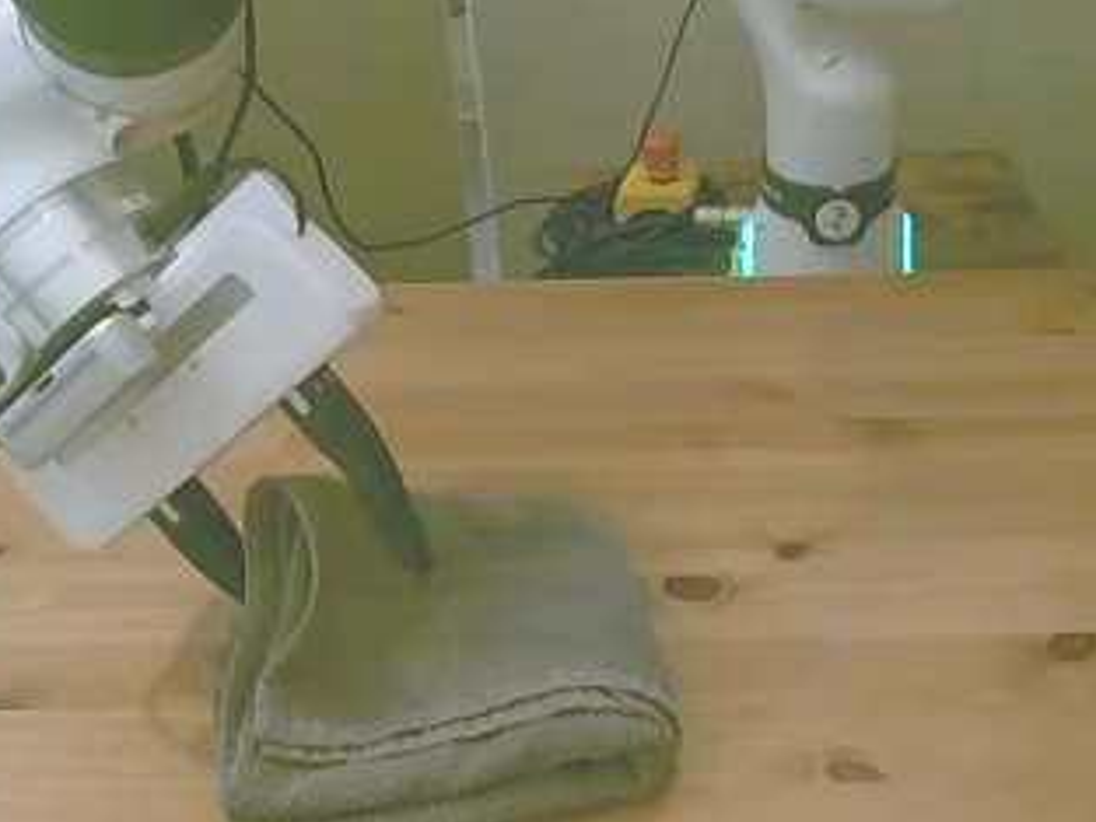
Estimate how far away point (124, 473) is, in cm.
62.5
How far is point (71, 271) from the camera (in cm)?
57.3
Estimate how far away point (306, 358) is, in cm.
58.2
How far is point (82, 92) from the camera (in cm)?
59.5
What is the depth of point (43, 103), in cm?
58.9
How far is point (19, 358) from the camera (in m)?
0.592
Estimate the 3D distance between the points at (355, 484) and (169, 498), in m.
0.095
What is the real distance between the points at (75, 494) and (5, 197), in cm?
14.4
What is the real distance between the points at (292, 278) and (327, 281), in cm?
1.4
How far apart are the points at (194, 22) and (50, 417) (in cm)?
20.2
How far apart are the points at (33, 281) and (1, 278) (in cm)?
1.4
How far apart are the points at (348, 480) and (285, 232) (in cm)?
11.2
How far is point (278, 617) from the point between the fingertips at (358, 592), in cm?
4.1
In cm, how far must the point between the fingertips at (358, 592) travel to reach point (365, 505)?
5.3
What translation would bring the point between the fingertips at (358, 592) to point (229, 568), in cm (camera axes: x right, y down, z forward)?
-6.0, -1.1, 0.0
